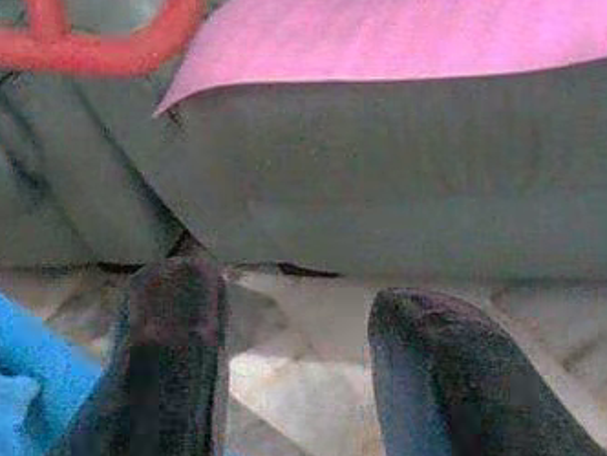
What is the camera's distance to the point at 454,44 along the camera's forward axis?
2.463 feet

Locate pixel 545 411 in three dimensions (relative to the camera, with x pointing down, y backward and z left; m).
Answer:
(0.017, -0.070, -0.023)

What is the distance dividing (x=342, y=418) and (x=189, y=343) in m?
0.907

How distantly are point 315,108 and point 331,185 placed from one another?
12.9 cm

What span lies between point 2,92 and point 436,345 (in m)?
1.145

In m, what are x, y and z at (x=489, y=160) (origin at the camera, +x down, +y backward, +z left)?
(-0.071, -0.806, -0.196)

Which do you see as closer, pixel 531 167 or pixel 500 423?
pixel 500 423

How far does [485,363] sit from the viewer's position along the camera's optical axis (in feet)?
0.244

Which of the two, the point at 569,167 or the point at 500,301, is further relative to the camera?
the point at 500,301

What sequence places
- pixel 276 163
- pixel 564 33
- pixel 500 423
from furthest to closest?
pixel 276 163 → pixel 564 33 → pixel 500 423

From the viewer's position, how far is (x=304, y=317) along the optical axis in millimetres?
1108

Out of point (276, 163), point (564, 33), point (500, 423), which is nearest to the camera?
point (500, 423)

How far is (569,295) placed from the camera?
97.1 centimetres

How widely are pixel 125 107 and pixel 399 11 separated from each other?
0.398 meters

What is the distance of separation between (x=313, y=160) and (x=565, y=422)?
0.820 m

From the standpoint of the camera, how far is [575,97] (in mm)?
713

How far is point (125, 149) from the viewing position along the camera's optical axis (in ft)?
3.608

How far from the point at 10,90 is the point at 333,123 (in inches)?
21.69

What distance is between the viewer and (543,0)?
75.1 centimetres

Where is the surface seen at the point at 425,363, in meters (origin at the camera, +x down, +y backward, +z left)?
(0.014, -0.075, -0.012)

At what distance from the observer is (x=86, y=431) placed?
2.46 inches

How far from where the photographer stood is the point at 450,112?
766 millimetres

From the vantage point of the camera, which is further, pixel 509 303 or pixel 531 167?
pixel 509 303
